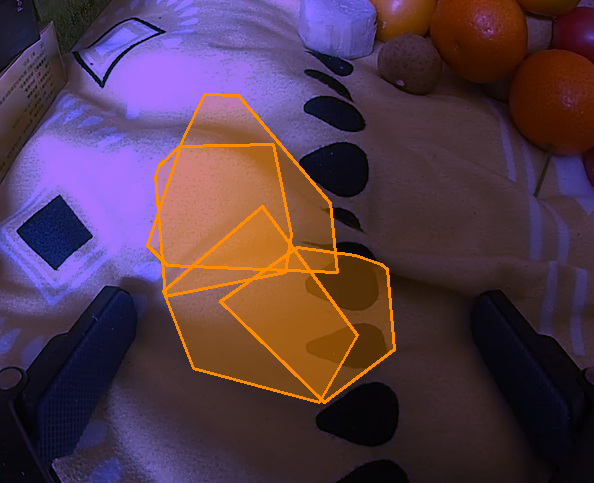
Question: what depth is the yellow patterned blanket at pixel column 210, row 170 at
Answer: 9.6 cm

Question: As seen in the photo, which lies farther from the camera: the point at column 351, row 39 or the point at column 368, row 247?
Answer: the point at column 351, row 39

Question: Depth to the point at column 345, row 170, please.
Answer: 10.1 cm

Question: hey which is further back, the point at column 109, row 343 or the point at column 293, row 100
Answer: the point at column 293, row 100

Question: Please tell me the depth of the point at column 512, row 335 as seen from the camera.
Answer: 7.8 cm

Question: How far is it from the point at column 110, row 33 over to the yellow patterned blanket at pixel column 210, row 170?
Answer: 10.5 cm

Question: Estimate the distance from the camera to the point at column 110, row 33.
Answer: 14.3 cm

